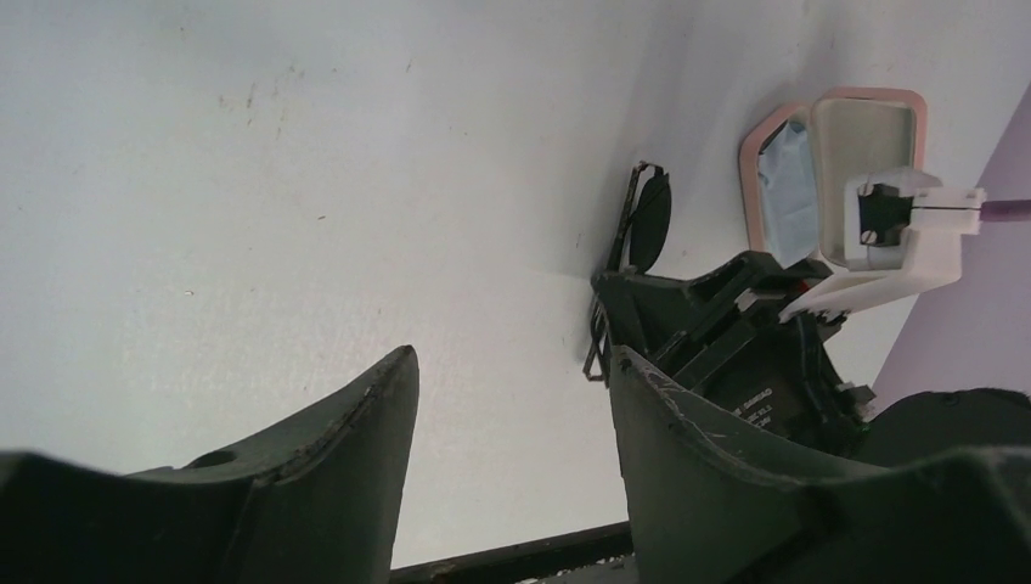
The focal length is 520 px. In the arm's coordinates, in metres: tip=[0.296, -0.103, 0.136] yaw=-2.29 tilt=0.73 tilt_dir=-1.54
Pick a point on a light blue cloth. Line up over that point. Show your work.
Light blue cloth: at (786, 158)
Where the gripper would land: (365, 243)
Error right in the image ≈ 0.327 m
Error up in the image ≈ 0.012 m
Image right, in the arm's axes = (cos(yaw), sin(yaw)) = (cos(-2.29), sin(-2.29)) = (-0.659, -0.752)
Image up, in the arm's axes = (-sin(yaw), cos(yaw)) = (0.752, -0.659)
Move = error right · image right + error up · image up = 0.327 · (-0.659, -0.752) + 0.012 · (0.752, -0.659) = (-0.206, -0.254) m
New position = tip + move = (0.296, -0.103) + (-0.206, -0.254) = (0.090, -0.357) m
Distance to move = √((-0.206)² + (-0.254)²) = 0.327 m
Lined up before the move (within 0.02 m)? 0.327 ≥ 0.02, so no
